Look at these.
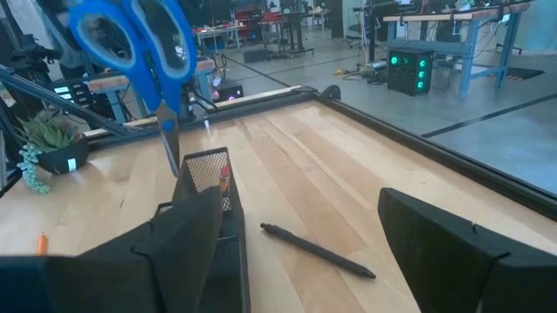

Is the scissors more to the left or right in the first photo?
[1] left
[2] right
1
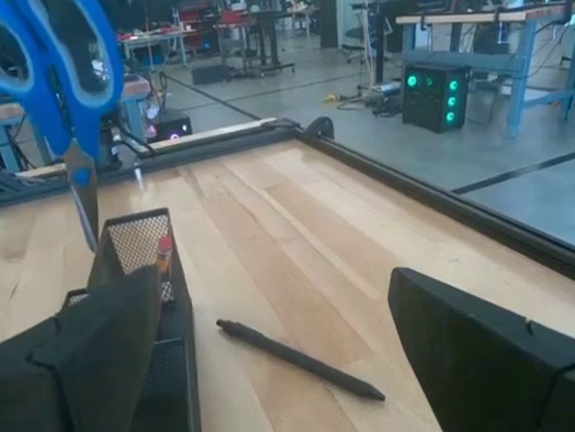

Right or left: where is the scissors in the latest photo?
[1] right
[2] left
2
